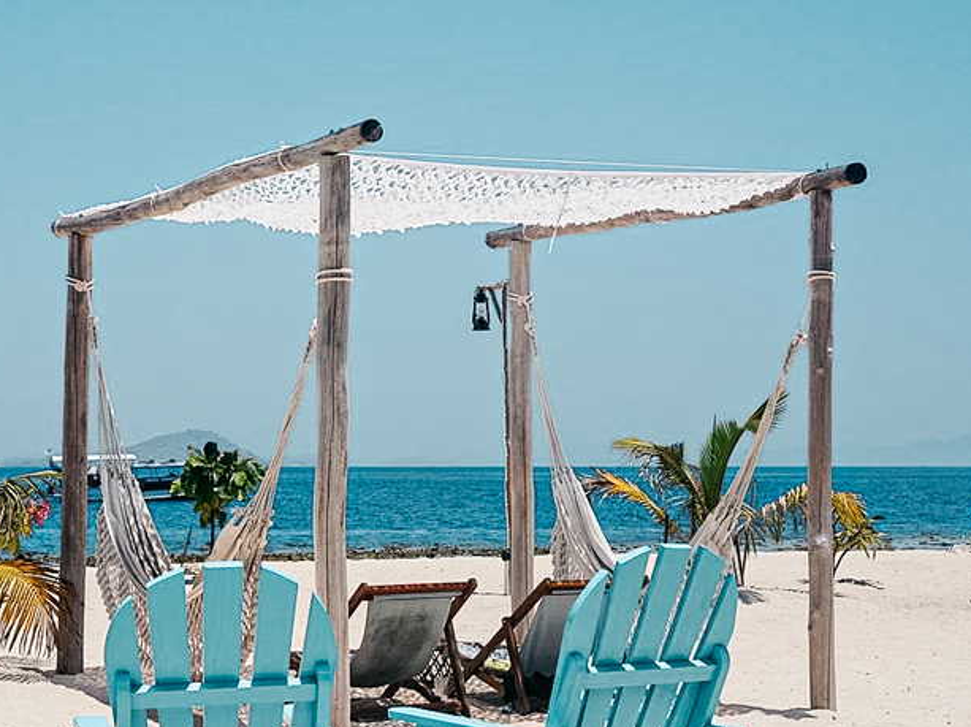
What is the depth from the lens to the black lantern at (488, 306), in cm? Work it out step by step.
Edge pixels: (488, 284), (488, 330)
Physical size across the view: about 27.1 cm
Size in the image = 330 - 284 = 46 px
Focal length: about 1370 px
Distance from the camera = focal length * physical size / size in the image = 1370 * 27.1 / 46 = 807.1 cm
